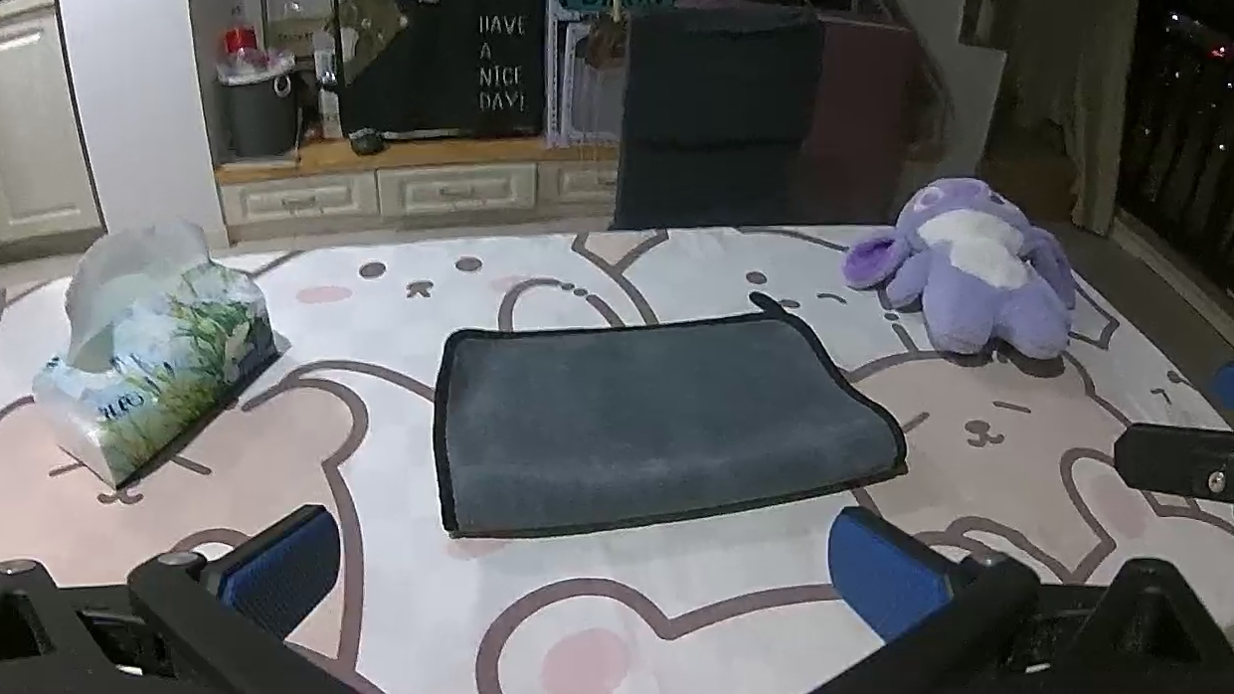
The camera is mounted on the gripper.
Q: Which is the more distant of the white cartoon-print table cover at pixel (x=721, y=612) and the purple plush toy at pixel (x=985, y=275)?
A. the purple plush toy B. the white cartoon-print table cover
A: A
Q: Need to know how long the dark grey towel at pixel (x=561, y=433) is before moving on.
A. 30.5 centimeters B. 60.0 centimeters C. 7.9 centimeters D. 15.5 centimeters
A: A
